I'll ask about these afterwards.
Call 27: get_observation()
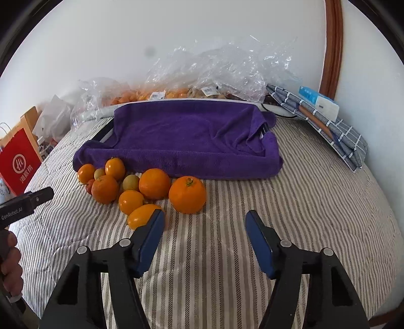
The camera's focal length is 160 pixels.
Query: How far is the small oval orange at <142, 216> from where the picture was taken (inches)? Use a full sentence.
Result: The small oval orange at <142, 216> has a depth from the camera of 6 inches.
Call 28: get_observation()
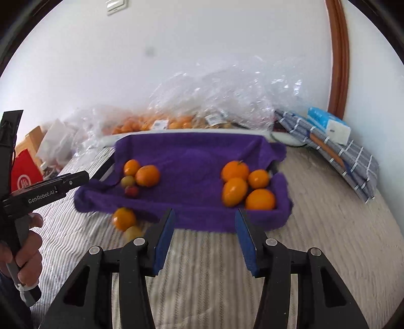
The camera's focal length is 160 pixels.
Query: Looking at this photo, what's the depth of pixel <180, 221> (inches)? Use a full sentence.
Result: The camera sees pixel <180, 221> at a depth of 8 inches.
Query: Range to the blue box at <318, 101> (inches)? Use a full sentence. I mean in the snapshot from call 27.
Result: The camera is separated from the blue box at <318, 101> by 12 inches.
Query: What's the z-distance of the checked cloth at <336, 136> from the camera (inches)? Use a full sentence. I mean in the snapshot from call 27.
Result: Along the camera's viewing axis, the checked cloth at <336, 136> is 10 inches out.
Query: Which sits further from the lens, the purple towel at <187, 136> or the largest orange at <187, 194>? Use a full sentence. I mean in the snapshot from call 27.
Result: When the largest orange at <187, 194> and the purple towel at <187, 136> are compared by camera distance, the farther is the purple towel.
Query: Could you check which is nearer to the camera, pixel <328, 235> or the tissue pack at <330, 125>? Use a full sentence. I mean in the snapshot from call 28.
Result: Between pixel <328, 235> and the tissue pack at <330, 125>, the lens is nearest to pixel <328, 235>.
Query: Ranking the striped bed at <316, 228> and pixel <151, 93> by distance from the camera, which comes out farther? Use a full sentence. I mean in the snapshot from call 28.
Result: Seen from the camera, of the striped bed at <316, 228> and pixel <151, 93> the further one is pixel <151, 93>.
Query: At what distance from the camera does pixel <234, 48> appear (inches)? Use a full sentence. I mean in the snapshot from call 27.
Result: The z-distance from the camera to pixel <234, 48> is 13 inches.
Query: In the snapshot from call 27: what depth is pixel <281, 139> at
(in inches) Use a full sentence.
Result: Relative to the camera, pixel <281, 139> sits at a depth of 12 inches.
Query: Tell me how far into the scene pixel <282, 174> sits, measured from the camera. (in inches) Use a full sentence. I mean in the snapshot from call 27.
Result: The depth of pixel <282, 174> is 9 inches.
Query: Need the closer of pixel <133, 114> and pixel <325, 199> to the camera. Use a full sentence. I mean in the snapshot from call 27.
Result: Of pixel <133, 114> and pixel <325, 199>, the lower depth value goes to pixel <325, 199>.
